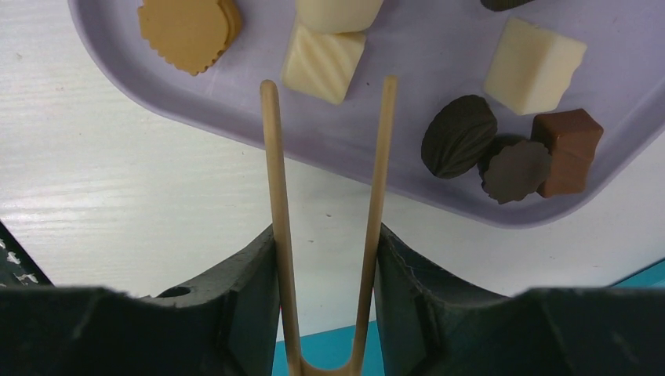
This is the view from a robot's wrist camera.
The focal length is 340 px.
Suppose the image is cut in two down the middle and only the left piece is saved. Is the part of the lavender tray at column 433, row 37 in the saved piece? no
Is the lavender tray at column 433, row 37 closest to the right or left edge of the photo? right
